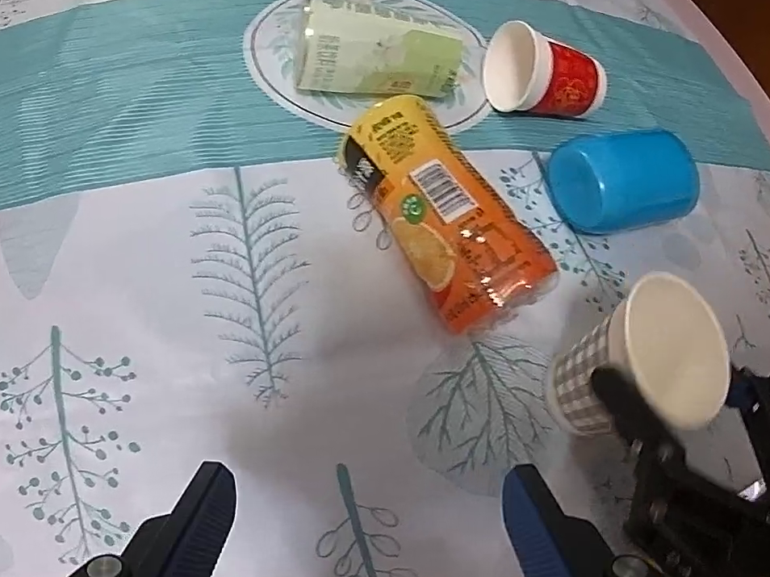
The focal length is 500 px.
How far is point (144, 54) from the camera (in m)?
0.32
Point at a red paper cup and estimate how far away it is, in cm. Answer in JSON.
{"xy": [545, 77], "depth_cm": 30.2}
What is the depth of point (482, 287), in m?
0.23
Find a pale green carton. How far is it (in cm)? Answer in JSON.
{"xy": [374, 58], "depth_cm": 28.4}
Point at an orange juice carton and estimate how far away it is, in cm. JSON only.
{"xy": [449, 226], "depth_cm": 23.5}
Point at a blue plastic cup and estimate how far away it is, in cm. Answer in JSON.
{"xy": [625, 182], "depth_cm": 27.8}
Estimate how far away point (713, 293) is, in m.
0.33
